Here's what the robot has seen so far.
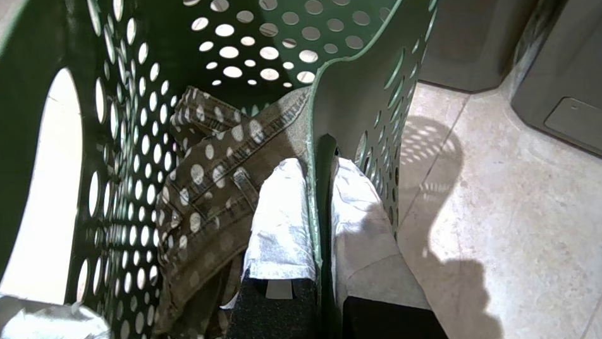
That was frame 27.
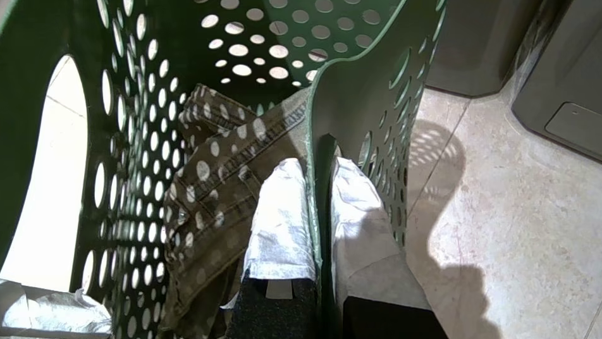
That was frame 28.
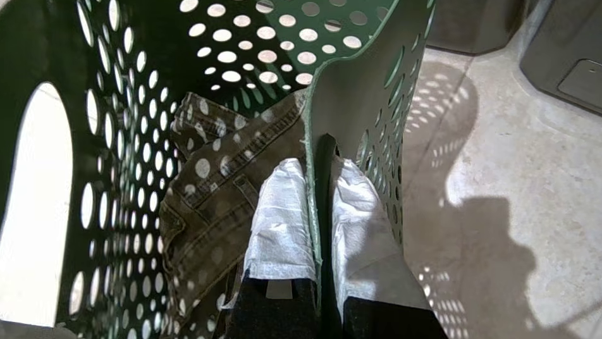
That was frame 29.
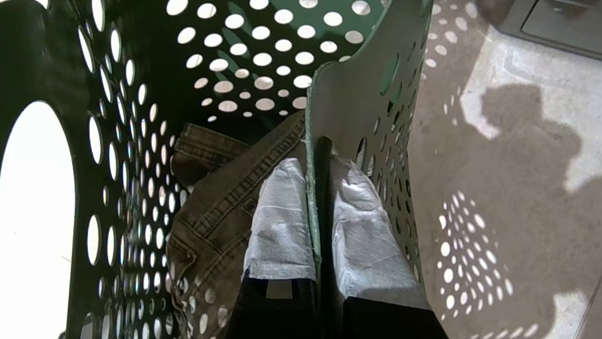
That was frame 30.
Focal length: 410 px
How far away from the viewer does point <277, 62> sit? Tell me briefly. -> 27.4 centimeters, roughly.
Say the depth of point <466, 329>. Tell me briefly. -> That's 57.8 centimeters.
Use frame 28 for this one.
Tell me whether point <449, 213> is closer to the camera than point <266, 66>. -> No
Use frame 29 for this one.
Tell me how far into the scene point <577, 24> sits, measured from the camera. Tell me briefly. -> About 48.4 centimeters.
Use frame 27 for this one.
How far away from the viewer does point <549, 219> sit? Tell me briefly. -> About 72.6 centimeters from the camera.
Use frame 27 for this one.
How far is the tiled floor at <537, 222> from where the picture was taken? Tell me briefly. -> Around 72.9 centimeters.
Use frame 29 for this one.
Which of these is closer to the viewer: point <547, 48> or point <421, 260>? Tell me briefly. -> Looks like point <547, 48>.
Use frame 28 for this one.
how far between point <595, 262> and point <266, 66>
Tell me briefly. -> Close to 70.0 centimeters.
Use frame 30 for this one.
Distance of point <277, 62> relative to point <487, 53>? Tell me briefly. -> Around 40.5 centimeters.
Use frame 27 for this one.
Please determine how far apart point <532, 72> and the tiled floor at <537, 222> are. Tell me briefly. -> About 26.4 centimeters.
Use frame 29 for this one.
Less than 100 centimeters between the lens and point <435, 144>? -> Yes
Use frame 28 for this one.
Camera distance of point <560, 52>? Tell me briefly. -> It's roughly 55.2 centimeters from the lens.
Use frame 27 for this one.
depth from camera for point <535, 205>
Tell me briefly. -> Point <535, 205> sits about 73.6 centimeters away.
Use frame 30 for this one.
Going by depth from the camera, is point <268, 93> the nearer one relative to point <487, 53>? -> Yes
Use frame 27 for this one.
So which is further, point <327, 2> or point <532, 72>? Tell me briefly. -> The farther one is point <532, 72>.
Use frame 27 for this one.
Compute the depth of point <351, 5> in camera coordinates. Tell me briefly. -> I'd estimate 23.1 centimeters.
